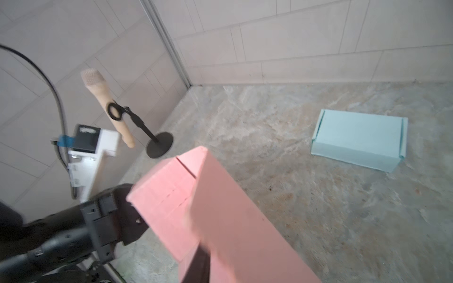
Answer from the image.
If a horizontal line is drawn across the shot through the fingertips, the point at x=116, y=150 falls above it.
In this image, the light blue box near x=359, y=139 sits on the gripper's right.
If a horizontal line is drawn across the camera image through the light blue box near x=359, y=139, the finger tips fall below it.
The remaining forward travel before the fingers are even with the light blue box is 255mm.
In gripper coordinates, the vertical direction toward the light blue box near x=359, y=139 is down.
